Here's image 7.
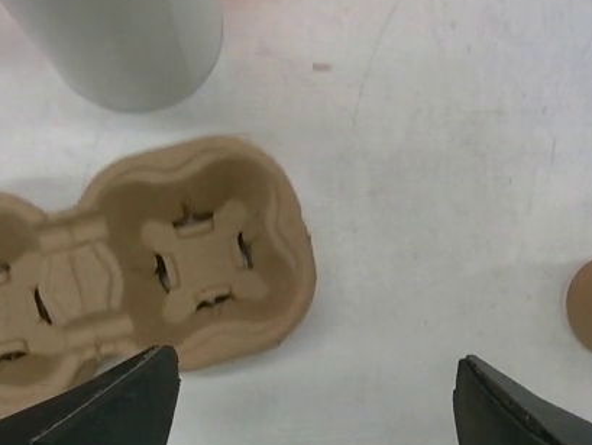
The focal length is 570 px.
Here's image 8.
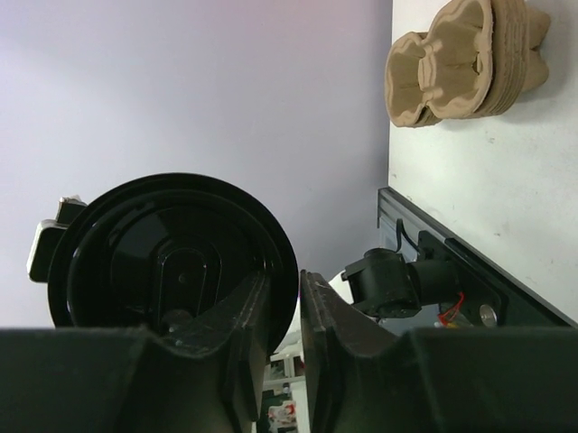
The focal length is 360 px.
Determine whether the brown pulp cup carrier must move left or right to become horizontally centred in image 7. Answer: right
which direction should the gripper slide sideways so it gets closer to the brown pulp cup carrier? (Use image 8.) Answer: right
